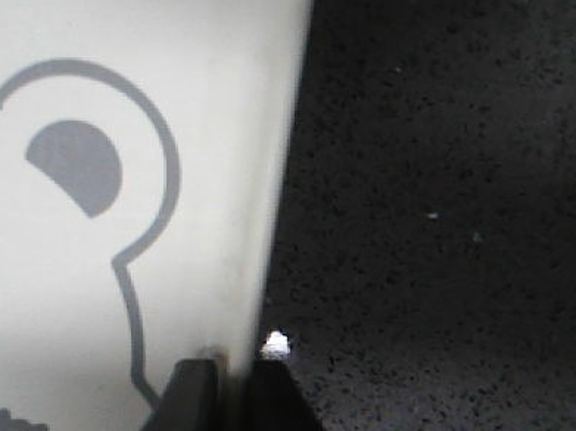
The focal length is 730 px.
1. Depth estimate for pixel (x=354, y=81), please.
209mm
2. distance from camera to pixel (x=198, y=353)?
131mm
3. depth of pixel (x=550, y=359)
211mm
4. how much further is pixel (x=432, y=402) than pixel (x=22, y=6) from the cam
92mm
5. Identify the one closer to the camera: pixel (x=140, y=183) or pixel (x=420, y=25).
Pixel (x=140, y=183)
6. Please estimate how far pixel (x=550, y=359) lies from pixel (x=198, y=353).
121mm
